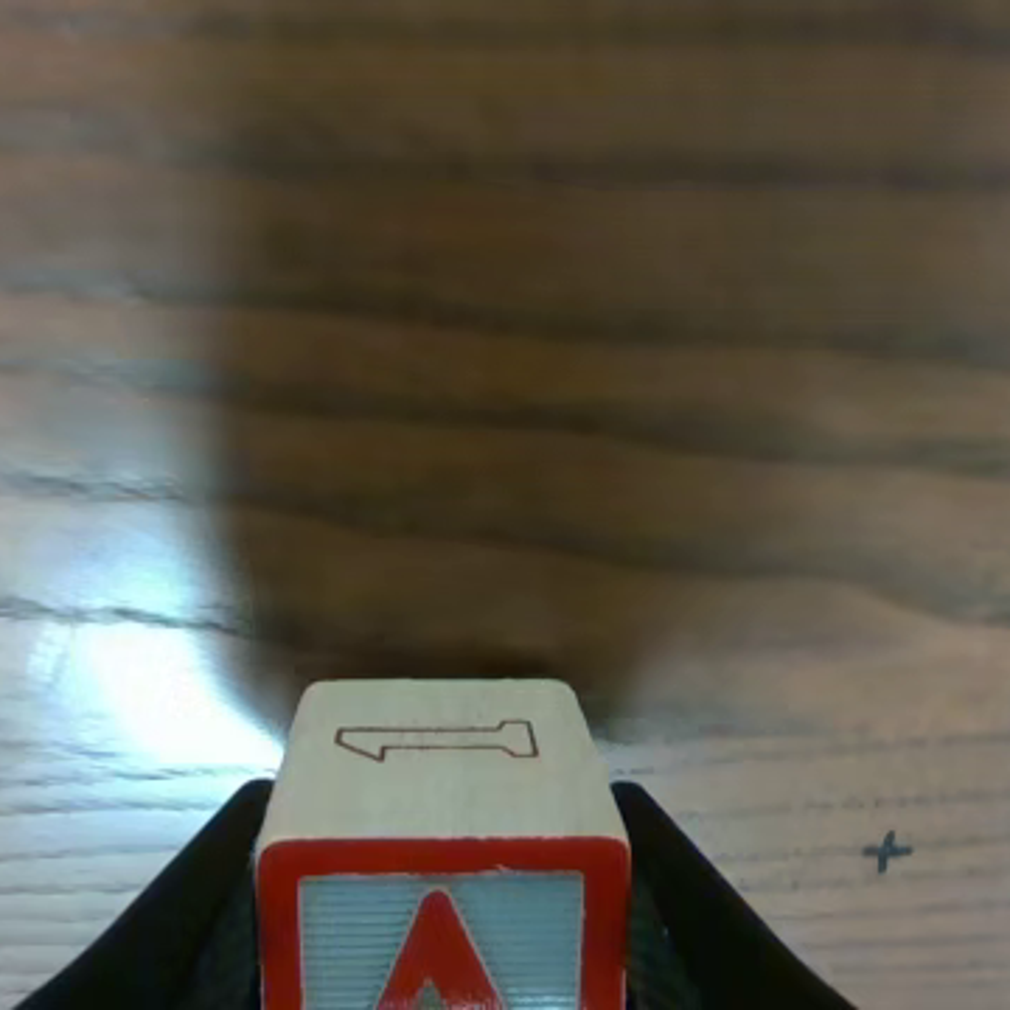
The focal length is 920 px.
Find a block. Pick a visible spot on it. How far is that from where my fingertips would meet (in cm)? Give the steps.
Where the fingertips would meet: at (427, 829), depth ≈ 9.5 cm
Block: at (444, 840), depth ≈ 7.3 cm
Forward = object depth − fingertip depth = 7.3 − 9.5 = -2.2 cm
Right of the fingertips ≈ 0.2 cm
Down from the fingertips ≈ -0.7 cm
Straight-line distance = √(forward² + right² + down²) = √((-2.2)² + 0.2² + (-0.7)²) = 2.3 cm
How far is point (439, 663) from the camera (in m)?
0.102
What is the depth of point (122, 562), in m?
0.097
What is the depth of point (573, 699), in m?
0.095
